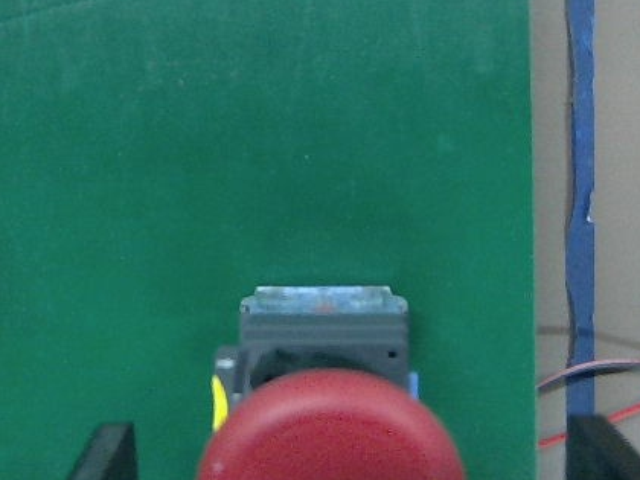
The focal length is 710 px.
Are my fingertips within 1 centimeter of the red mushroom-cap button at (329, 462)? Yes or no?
No.
